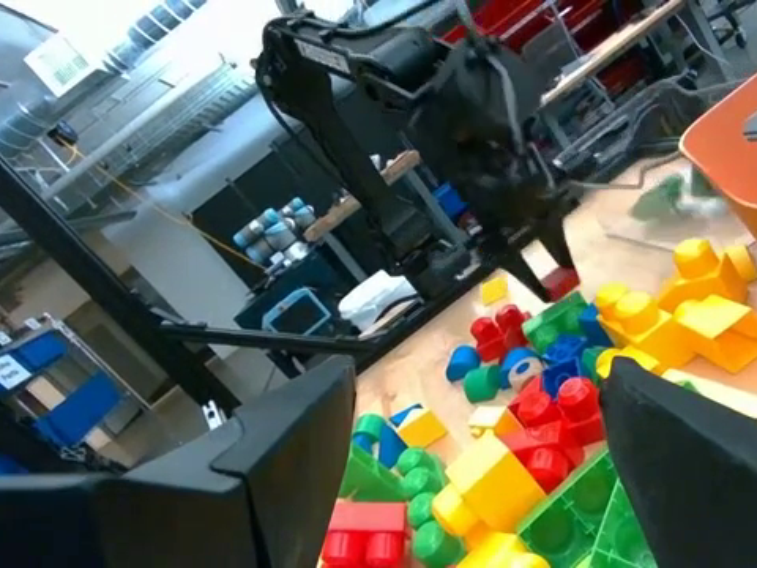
Question: Tap the yellow one-stud block at x=721, y=322 on its left side, camera view. Does the yellow one-stud block at x=721, y=322 end up farther or closer, relative to the small blue block at x=466, y=362?
1. closer
2. farther
Answer: 2

Question: To close the gap between the small blue block at x=466, y=362 and the yellow one-stud block at x=721, y=322 by moving only the small blue block at x=466, y=362, which way should the arm slide it in the image, right or left?
1. right
2. left
Answer: 1

Question: If someone wrongly assumed the yellow one-stud block at x=721, y=322 and the small blue block at x=466, y=362 were equally far from the camera, would they underestimate or overestimate how big the small blue block at x=466, y=362 is compared with the yellow one-stud block at x=721, y=322?
1. underestimate
2. overestimate
Answer: 1

